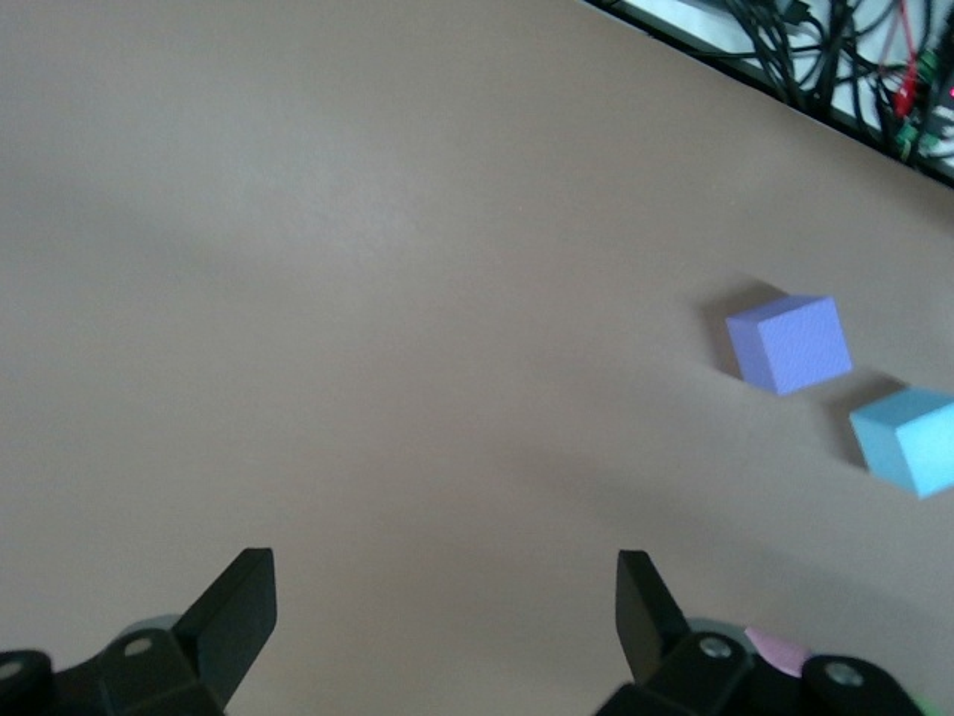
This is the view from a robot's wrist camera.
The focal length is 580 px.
the loose purple cube at pixel [789, 343] lateral displacement ... right: 24.5cm
fingertips to the loose purple cube at pixel [789, 343] along approach axis ... 28.2cm
